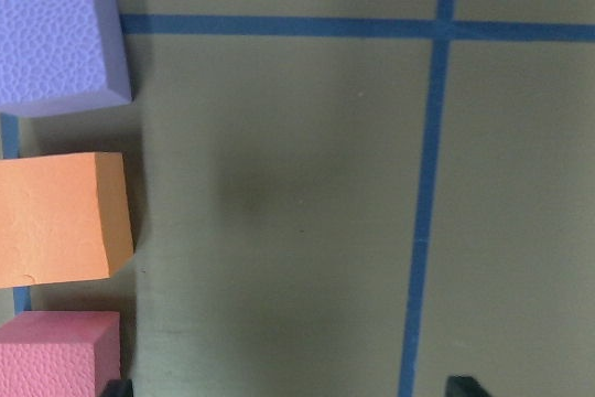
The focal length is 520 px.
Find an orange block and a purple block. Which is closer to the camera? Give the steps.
Orange block: pixel (52, 217), depth ≈ 24.7 cm
Purple block: pixel (45, 57), depth ≈ 22.3 cm
Compare the depths: 22.3 < 24.7
Answer: purple block
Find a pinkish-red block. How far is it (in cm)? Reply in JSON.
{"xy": [45, 364], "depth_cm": 25.9}
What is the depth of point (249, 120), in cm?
29.2
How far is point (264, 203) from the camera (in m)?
0.30
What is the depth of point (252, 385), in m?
0.33
